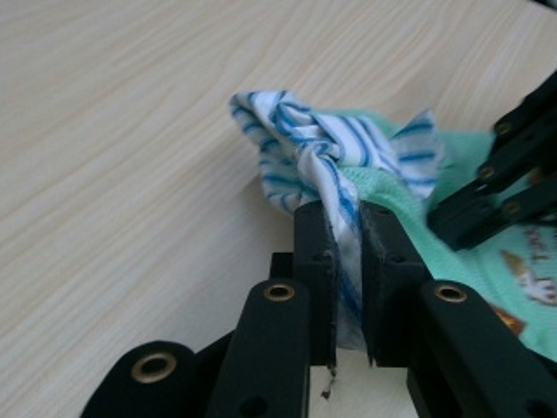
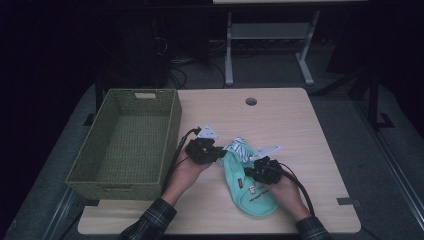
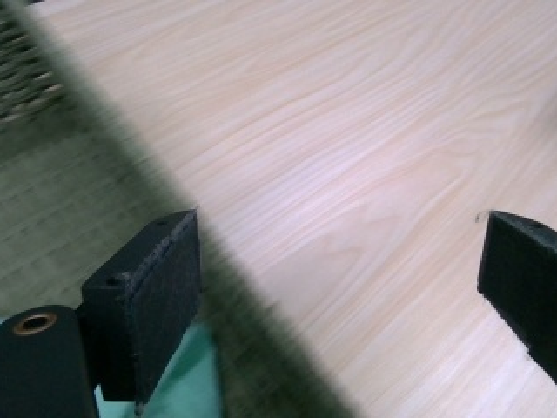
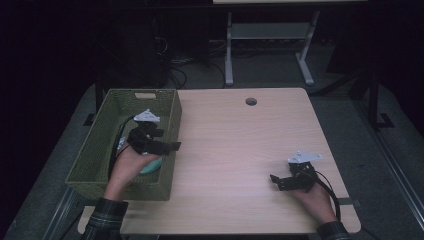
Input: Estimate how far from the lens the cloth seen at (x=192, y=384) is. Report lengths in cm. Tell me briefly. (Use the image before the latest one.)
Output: I'd estimate 19.7 cm.
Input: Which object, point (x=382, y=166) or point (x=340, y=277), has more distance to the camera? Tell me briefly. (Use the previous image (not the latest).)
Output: That's point (x=382, y=166).
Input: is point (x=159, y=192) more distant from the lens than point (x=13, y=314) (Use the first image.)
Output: Yes
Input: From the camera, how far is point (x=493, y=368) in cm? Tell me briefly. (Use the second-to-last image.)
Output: It's about 22.6 cm away.
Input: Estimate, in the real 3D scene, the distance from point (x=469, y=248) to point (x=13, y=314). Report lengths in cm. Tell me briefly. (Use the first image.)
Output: Somewhere around 21.6 cm.
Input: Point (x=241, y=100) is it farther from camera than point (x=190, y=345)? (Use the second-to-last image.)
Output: Yes
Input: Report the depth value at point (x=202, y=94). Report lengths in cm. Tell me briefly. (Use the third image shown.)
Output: 31.9 cm, roughly.
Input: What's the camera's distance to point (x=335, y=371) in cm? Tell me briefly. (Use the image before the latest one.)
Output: Roughly 22.1 cm.
